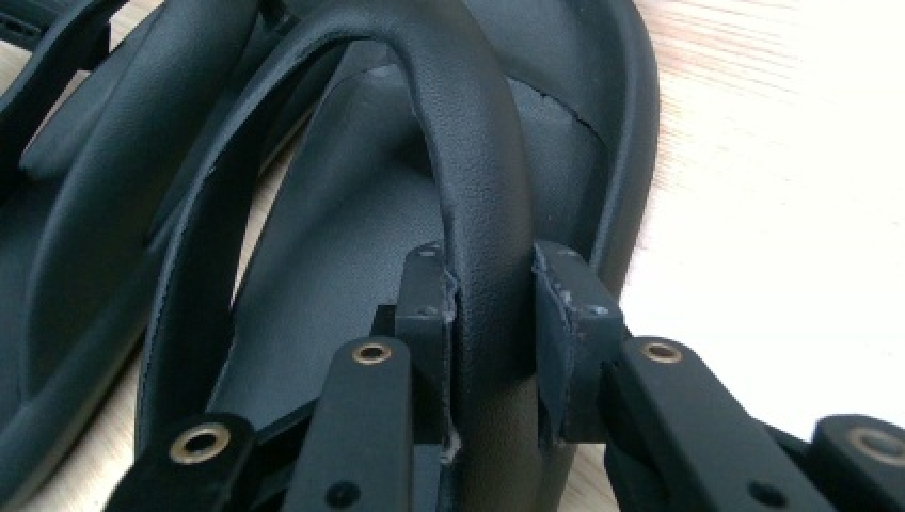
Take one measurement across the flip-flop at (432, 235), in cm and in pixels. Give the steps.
True span ≈ 13.8 cm
Edge pixels: (194, 186), (622, 275)
Span in pixels = √((622 - 194)² + (275 - 186)²) = 437 px
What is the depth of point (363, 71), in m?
0.189
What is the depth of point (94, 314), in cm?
17.3
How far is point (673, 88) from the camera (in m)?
0.151
